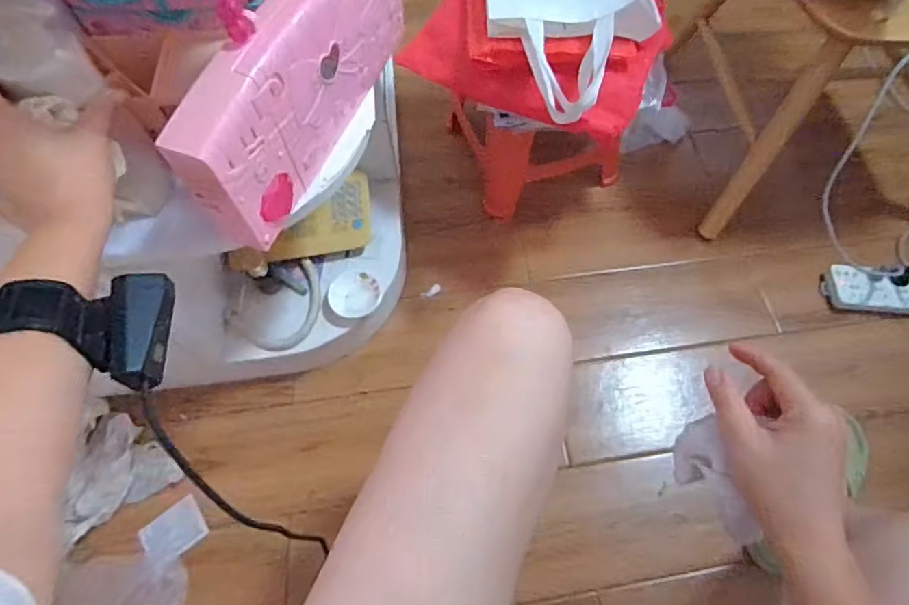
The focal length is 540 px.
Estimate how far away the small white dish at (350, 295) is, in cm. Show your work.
Endpoints: (326, 294), (382, 294)
Real span ~ 8.5 cm
Span in pixels = 382 - 326 = 56 px
Depth = focal length * real span / span in pixels = 540 * 8.5 / 56 = 82.0 cm
